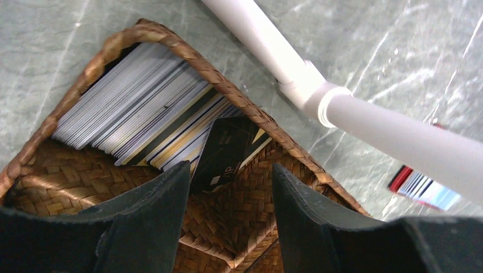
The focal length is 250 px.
**Question:** Relative to the hand, does the wicker tray at (64,178) fall on the left or right?
**Answer:** left

